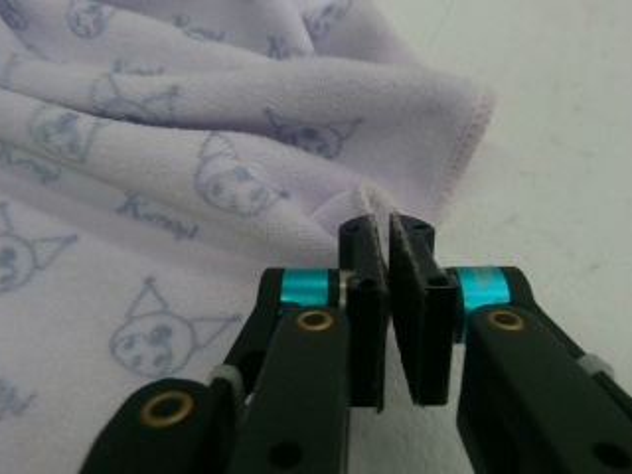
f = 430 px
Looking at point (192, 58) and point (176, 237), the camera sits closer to point (176, 237).
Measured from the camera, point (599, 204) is 13.3 centimetres away.
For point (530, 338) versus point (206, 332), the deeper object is point (206, 332).
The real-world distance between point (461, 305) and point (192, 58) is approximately 14.1 centimetres.
